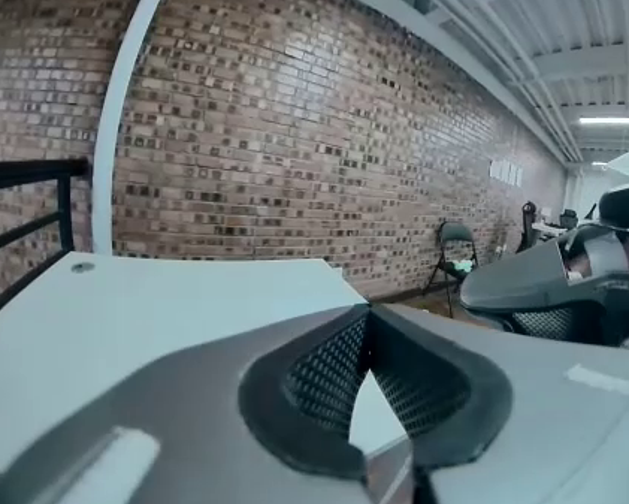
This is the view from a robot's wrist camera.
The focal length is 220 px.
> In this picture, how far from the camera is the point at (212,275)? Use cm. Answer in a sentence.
From where the picture was taken, the point at (212,275) is about 63.8cm away.
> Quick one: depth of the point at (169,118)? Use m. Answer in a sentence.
The depth of the point at (169,118) is 1.023m.
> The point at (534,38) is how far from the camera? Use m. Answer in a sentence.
The range from the camera to the point at (534,38) is 0.961m.
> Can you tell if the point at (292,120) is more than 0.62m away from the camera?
Yep.
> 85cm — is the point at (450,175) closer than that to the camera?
Nope.
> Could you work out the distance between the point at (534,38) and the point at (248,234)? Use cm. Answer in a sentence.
The point at (534,38) and the point at (248,234) are 349.5cm apart.
